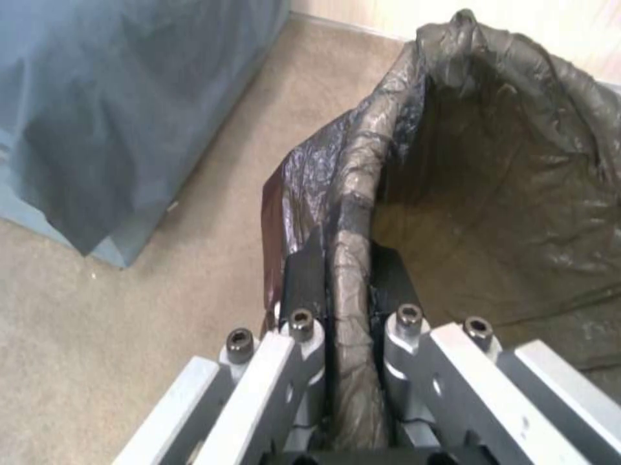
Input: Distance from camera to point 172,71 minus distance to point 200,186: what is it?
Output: -19.0 centimetres
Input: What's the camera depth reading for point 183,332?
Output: 48.2 centimetres
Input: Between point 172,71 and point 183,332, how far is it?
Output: 28.1 centimetres
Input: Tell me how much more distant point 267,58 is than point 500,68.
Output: 66.0 centimetres
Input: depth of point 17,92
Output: 29.0 centimetres
